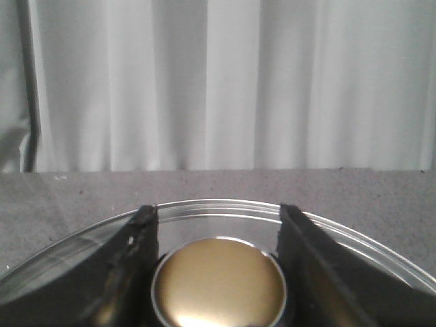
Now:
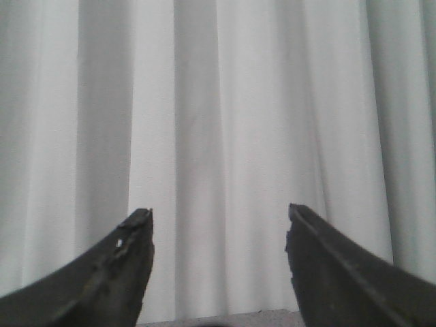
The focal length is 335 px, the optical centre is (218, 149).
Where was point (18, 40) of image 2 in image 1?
out of view
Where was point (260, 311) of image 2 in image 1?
[342, 168]
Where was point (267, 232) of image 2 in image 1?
[362, 87]
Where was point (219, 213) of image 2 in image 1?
[307, 65]
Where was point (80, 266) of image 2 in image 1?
on the gripper
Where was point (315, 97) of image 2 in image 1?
out of view
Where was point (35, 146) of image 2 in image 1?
out of view
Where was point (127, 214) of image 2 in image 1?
[205, 63]
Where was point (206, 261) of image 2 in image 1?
[288, 116]
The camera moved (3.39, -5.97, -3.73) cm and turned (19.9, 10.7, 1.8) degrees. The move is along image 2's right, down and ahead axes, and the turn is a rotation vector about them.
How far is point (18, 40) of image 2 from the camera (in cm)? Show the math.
Same point in image 1: out of view, so can't triangulate
Depth by eye ≈ 62.0 cm
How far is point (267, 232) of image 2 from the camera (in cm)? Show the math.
Same point in image 1: (362, 87)
Lens distortion: small
Without the rotation = (362, 87) rotated by (-19.9, -10.7, -1.8) degrees = (292, 202)
Disparity in y = 202 - 232 = -30 px
Pixels from centre = 202 - 149 = 53 px
Depth = (focal length × move down - pixels from centre × move ahead) / disparity = (335 × (-5.97) - 53 × (-3.73)) / (-30) = (-1999.95 - (-197.69)) / (-30) = -1802.26 / (-30) = 60.1 cm
